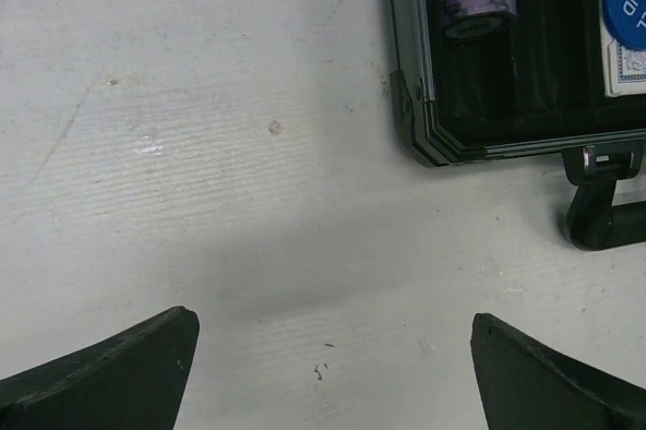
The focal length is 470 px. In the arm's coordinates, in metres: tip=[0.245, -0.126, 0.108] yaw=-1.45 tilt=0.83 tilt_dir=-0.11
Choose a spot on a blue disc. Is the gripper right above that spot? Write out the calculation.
Blue disc: pixel (641, 21)
Spot straight below the gripper: (291, 283)
Offset right in the picture ≈ 0.178 m
Offset up in the picture ≈ 0.139 m
Picture right, in the arm's axes = (cos(yaw), sin(yaw)) = (cos(-1.45), sin(-1.45)) = (0.121, -0.993)
Picture up, in the arm's axes = (-sin(yaw), cos(yaw)) = (0.993, 0.121)
Move = offset right * picture right + offset up * picture up = 0.178 * (0.121, -0.993) + 0.139 * (0.993, 0.121) = (0.160, -0.160) m
Goal = tip + move = (0.245, -0.126) + (0.160, -0.160) = (0.405, -0.286) m
Distance to move = sqrt(0.160^2 + (-0.160)^2) = 0.226 m
Lined up (within 0.02 m)? 0.226 >= 0.02, so no
